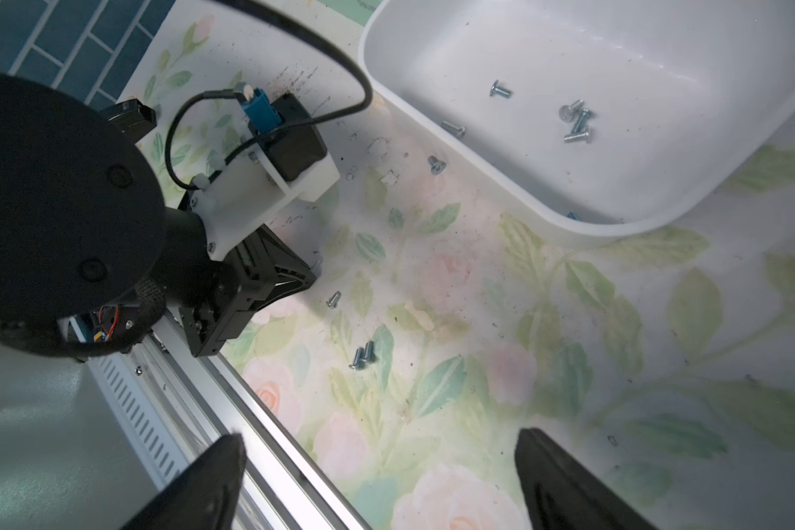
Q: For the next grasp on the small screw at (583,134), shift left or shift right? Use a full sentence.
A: Measured against the claw, the small screw at (583,134) lies right.
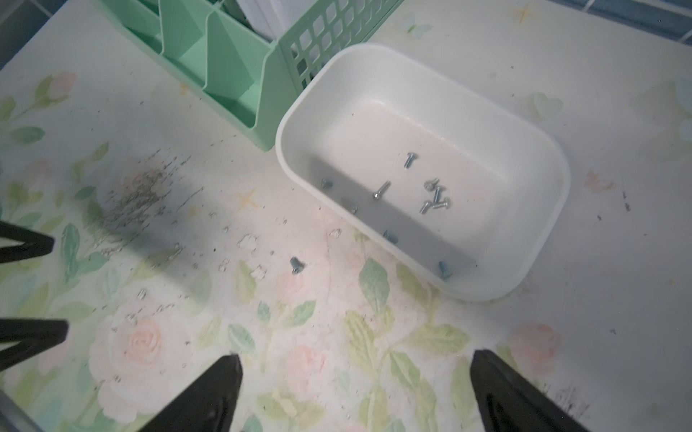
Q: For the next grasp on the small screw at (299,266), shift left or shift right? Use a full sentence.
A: Measured against the claw, the small screw at (299,266) lies left.
